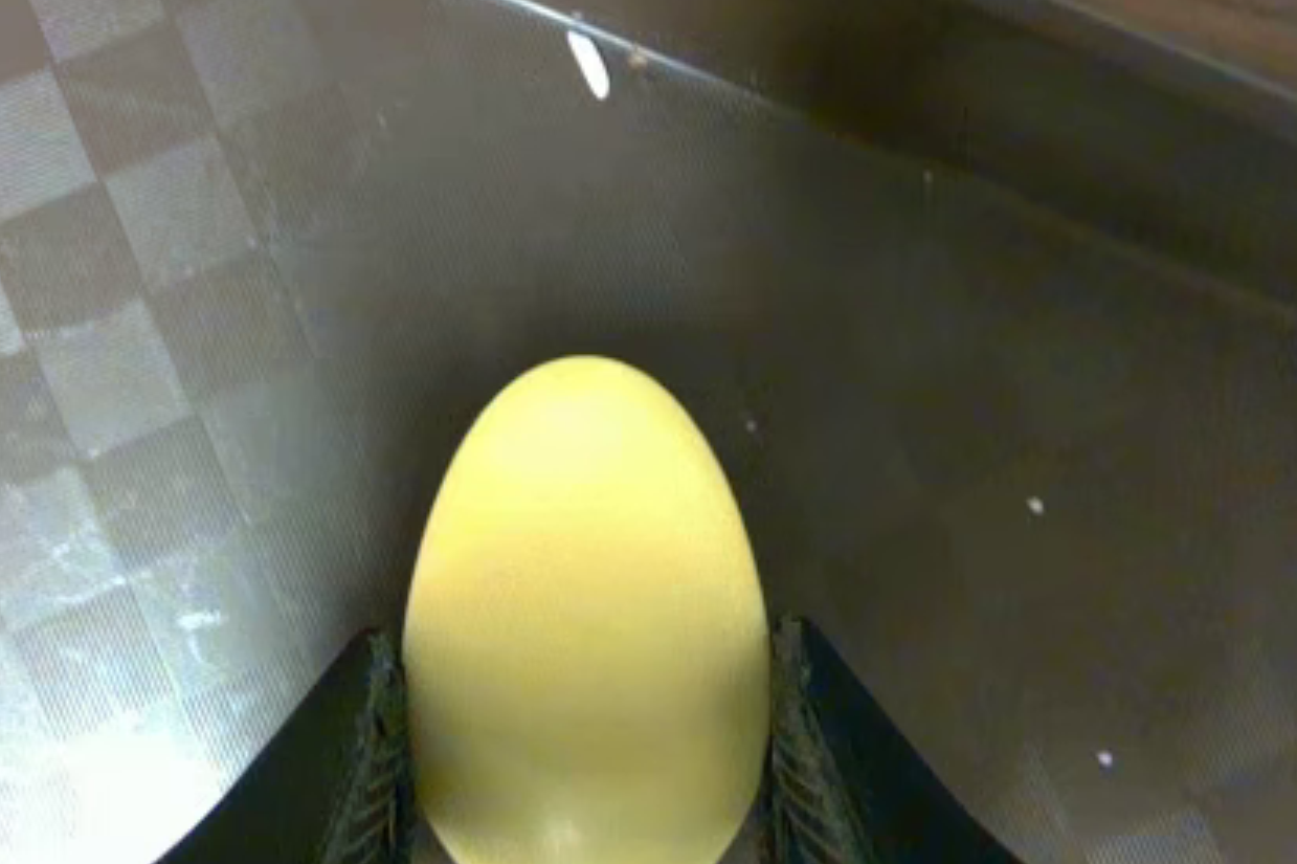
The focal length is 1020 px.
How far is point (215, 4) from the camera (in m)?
0.103
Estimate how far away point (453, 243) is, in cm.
10.3
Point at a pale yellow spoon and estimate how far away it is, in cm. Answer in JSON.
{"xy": [588, 611], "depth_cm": 8.8}
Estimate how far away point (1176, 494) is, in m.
0.105
